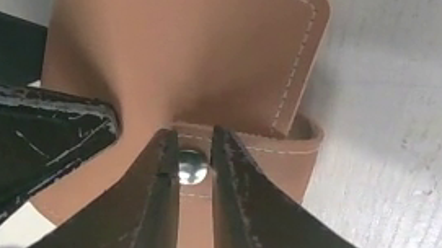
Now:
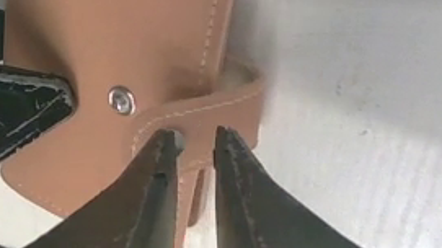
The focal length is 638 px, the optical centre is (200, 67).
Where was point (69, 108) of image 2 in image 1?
[113, 136]
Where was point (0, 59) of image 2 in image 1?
[38, 79]
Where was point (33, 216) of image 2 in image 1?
hidden
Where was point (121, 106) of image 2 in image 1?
hidden
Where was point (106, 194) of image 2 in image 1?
on the gripper
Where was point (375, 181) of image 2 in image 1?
[436, 243]
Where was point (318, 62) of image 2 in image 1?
[384, 113]
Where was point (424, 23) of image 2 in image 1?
out of view
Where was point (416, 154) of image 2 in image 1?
out of view
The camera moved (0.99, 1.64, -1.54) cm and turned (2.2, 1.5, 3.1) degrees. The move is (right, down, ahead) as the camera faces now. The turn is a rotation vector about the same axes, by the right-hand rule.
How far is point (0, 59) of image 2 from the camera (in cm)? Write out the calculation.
Match in image 1: (38, 79)
Lens distortion: small
With the camera's turn undone = (38, 79) rotated by (-2.2, -1.5, -3.1) degrees = (21, 113)
Shift in y = 113 - 59 = 54 px
Pixels from centre = 113 - 67 = 46 px
Depth = (focal length * move down - pixels from centre * move ahead) / shift = (638 * 1.64 - 46 * (-1.54)) / 54 = (1046.32 - (-70.84)) / 54 = 1117.16 / 54 = 20.7 cm
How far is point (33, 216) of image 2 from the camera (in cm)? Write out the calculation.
Match in image 1: hidden, so can't triangulate
Estimated depth ~ 25.3 cm
